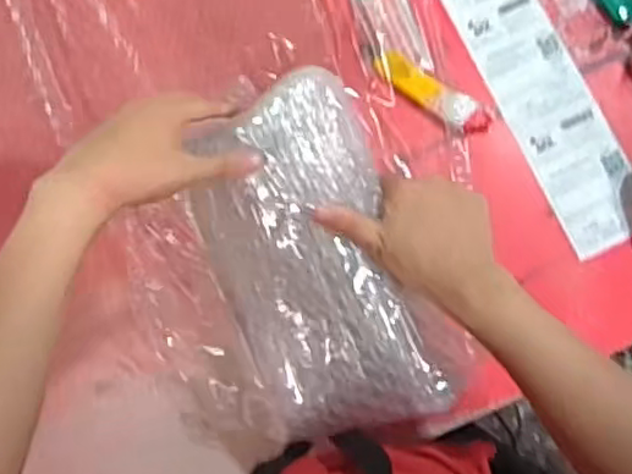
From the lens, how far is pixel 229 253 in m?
0.692

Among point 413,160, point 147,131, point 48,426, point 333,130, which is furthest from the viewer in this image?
point 48,426

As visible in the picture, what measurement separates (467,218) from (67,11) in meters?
0.563

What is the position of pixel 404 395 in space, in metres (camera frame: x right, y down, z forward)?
(0.074, 0.133, 0.645)

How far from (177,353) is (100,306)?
10.7cm

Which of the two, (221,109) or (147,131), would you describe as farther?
(221,109)

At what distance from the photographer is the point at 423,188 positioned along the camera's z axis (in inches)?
24.79

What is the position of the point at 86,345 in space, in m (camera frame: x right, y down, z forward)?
(-0.249, 0.117, 0.849)

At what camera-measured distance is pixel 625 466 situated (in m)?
0.535

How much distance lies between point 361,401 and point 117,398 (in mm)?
308

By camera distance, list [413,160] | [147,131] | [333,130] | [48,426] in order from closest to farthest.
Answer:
1. [147,131]
2. [333,130]
3. [413,160]
4. [48,426]

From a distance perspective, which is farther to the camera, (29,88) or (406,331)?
(29,88)

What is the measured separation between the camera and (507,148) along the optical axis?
0.876 metres

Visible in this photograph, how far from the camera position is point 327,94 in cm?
63.3

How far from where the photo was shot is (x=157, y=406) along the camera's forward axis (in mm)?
825

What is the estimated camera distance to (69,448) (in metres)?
0.834

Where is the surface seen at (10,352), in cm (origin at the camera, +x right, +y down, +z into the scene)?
(-19.5, 7.4, 50.2)

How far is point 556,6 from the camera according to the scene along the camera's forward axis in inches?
35.42

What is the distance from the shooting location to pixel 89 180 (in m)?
0.548

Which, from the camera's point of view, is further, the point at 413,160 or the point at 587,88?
the point at 587,88

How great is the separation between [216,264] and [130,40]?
34.9cm

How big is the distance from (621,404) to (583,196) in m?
0.360

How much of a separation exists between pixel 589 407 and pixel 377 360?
17.4 cm
